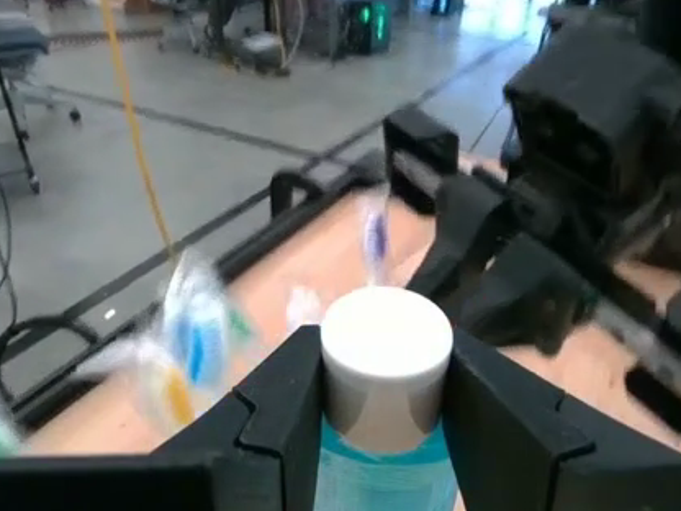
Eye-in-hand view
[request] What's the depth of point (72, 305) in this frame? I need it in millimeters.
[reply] 1745 millimeters
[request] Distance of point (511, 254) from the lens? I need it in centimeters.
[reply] 20 centimeters
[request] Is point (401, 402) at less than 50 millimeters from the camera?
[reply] No
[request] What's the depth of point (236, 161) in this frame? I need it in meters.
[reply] 2.73 meters
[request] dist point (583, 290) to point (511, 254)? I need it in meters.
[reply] 0.03 meters
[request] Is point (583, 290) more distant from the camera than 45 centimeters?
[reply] No
